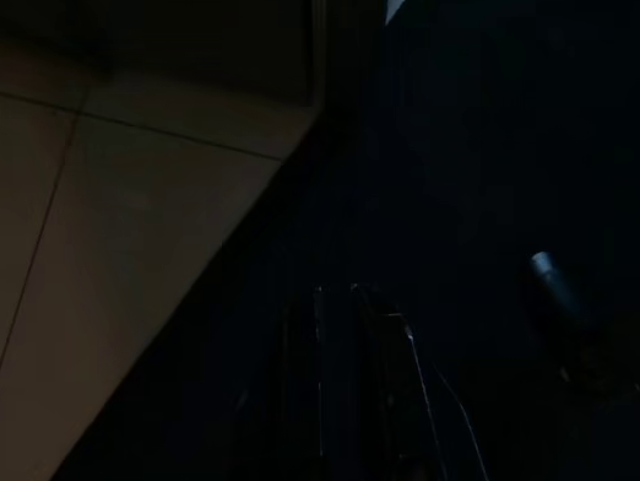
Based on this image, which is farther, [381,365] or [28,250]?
[28,250]

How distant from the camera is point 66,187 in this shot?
743 mm

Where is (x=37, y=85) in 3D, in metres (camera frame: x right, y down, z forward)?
(-0.449, -0.247, 0.760)

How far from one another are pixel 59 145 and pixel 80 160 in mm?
43

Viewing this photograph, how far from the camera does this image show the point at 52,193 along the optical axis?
0.74 meters

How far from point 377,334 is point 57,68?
2.798ft

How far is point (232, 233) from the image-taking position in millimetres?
703

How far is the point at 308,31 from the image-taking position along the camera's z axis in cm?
49.0

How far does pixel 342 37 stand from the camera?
0.49m

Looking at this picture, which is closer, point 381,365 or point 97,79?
point 381,365

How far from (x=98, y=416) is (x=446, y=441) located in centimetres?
72.8

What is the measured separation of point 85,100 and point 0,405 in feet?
1.57

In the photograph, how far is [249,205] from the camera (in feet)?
2.33

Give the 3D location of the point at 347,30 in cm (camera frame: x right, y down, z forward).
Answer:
(2.7, -20.5, 47.9)

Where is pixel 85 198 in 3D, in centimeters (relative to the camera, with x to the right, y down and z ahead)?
(-36.0, -6.5, 74.0)

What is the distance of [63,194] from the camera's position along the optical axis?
74.1 centimetres

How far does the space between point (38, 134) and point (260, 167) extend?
365 millimetres

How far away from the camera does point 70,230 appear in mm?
734

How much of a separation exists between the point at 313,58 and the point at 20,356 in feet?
1.96

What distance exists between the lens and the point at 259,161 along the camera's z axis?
2.345ft
